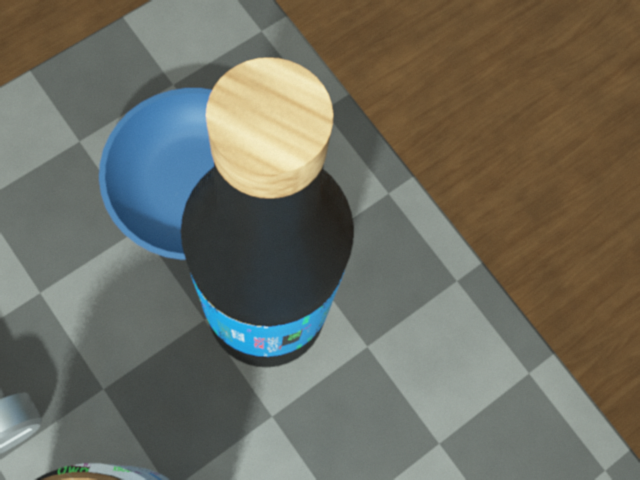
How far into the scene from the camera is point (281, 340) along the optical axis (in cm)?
32.9

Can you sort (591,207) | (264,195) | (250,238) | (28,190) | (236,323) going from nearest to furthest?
(264,195)
(250,238)
(236,323)
(28,190)
(591,207)

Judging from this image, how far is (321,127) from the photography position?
0.193m

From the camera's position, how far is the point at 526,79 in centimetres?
141.5

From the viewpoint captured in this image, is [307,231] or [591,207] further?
[591,207]

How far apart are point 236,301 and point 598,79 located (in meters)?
1.299

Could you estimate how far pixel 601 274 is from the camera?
132.4 centimetres

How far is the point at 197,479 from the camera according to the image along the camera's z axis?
389mm

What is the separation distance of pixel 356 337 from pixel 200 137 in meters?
0.134

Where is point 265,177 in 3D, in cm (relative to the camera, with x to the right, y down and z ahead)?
(-1.3, -1.5, 19.1)

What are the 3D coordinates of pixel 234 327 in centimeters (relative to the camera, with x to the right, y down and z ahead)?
(-3.3, 3.4, 31.2)

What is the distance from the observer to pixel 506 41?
4.702ft

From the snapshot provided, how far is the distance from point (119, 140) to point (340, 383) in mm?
167

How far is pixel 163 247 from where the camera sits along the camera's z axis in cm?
40.3

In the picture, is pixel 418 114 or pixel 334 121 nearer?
pixel 334 121

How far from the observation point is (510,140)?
1.380 meters

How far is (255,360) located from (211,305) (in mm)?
94

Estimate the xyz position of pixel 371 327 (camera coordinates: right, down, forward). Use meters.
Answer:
(0.026, 0.045, 0.415)

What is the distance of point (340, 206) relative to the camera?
0.268 metres

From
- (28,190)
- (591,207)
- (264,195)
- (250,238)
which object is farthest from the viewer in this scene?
(591,207)

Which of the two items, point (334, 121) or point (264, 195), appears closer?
point (264, 195)

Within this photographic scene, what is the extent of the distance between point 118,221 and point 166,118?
6.4cm

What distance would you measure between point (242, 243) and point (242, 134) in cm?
5.8
